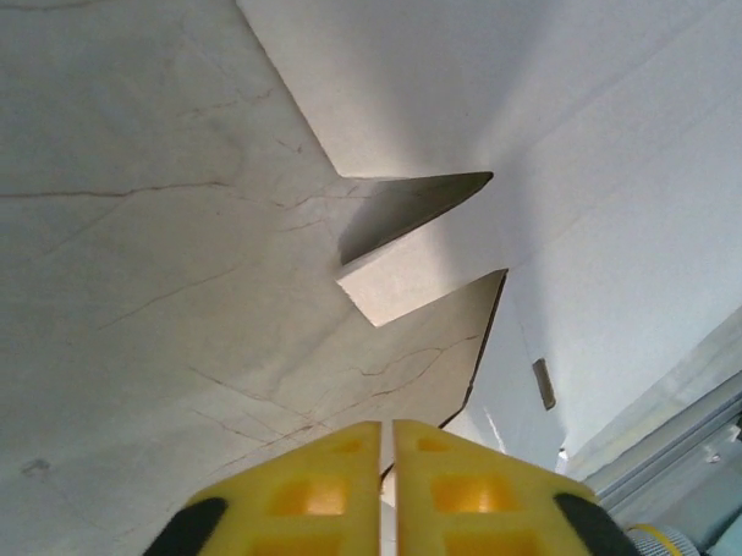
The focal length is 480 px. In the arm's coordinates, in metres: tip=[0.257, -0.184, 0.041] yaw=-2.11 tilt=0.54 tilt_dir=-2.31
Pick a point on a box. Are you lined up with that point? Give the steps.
Box: at (611, 152)
Where the gripper would land: (332, 367)
Error right in the picture ~ 0.077 m
Error up in the picture ~ 0.039 m
Picture right, in the arm's axes = (cos(yaw), sin(yaw)) = (cos(-2.11), sin(-2.11)) = (-0.513, -0.858)
Picture up, in the arm's axes = (-sin(yaw), cos(yaw)) = (0.858, -0.513)
Move = error right * picture right + error up * picture up = 0.077 * (-0.513, -0.858) + 0.039 * (0.858, -0.513) = (-0.006, -0.086) m
Target = tip + move = (0.257, -0.184) + (-0.006, -0.086) = (0.251, -0.270) m
Length of the move = sqrt((-0.006)**2 + (-0.086)**2) = 0.086 m
Lined up (within 0.02 m)? 0.086 >= 0.02, so no
